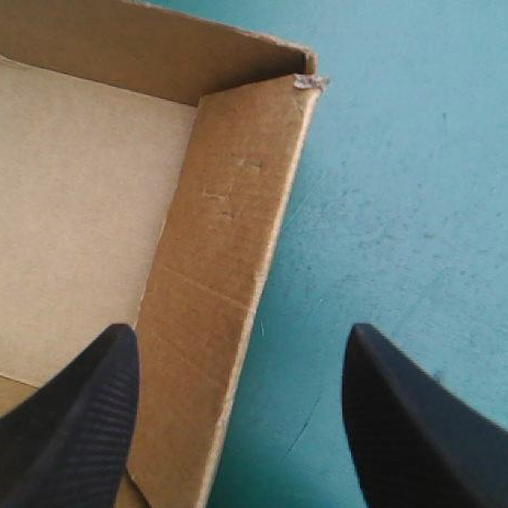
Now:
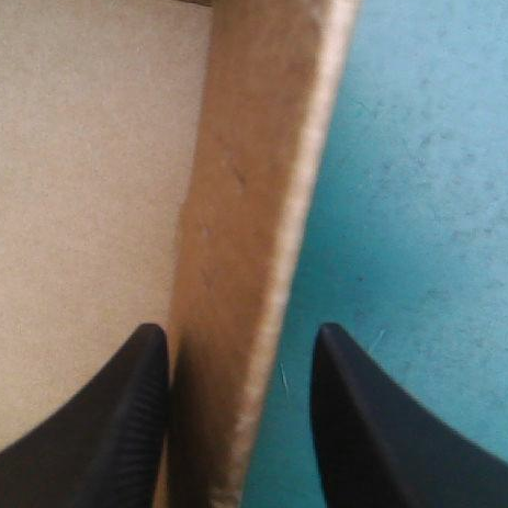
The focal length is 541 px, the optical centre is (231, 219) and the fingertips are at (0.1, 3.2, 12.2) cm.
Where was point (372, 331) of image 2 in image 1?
[315, 300]
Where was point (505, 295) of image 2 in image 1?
[388, 278]
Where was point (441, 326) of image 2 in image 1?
[354, 296]
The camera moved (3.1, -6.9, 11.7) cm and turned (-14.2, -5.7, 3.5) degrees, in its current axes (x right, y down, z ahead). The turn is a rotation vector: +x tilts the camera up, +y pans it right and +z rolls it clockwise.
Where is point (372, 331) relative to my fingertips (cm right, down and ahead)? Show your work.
Same point in image 1: (315, 300)
Lens distortion: small
Corrected for the turn = (315, 300) rotated by (14.2, 5.7, -3.5) degrees = (372, 158)
Parallax in y = 158 - 331 = -173 px
Pixels from centre = 158 - 219 = -61 px
Depth = (focal length * move down - pixels from centre * move ahead) / parallax = (541 * (-6.9) - (-61) * 11.7) / (-173) = (-3732.9 - (-713.7)) / (-173) = -3019.2 / (-173) = 17.5 cm
Right of the camera = (x - centre x) * depth / focal length = (372 - 231) * 17.5 / 541 = 4.6 cm
Down from the camera = (y - centre y) * depth / focal length = (331 - 219) * 17.5 / 541 = 3.6 cm
Offset = (right, down, depth) - fingertips = (4.6, 3.6, 17.5) - (0.1, 3.2, 12.2) = (4.5, 0.4, 5.3) cm
Is that point where the fingertips would close? no
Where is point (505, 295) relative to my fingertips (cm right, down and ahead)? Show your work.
Same point in image 1: (388, 278)
Lens distortion: small
Corrected for the turn = (388, 278) rotated by (14.2, 5.7, -3.5) degrees = (449, 131)
Parallax in y = 131 - 295 = -164 px
Pixels from centre = 131 - 219 = -88 px
Depth = (focal length * move down - pixels from centre * move ahead) / parallax = (541 * (-6.9) - (-88) * 11.7) / (-164) = (-3732.9 - (-1029.6)) / (-164) = -2703.3 / (-164) = 16.5 cm
Right of the camera = (x - centre x) * depth / focal length = (505 - 231) * 16.5 / 541 = 8.4 cm
Down from the camera = (y - centre y) * depth / focal length = (295 - 219) * 16.5 / 541 = 2.3 cm
Offset = (right, down, depth) - fingertips = (8.4, 2.3, 16.5) - (0.1, 3.2, 12.2) = (8.3, -0.9, 4.3) cm
Is that point where the fingertips would close? no
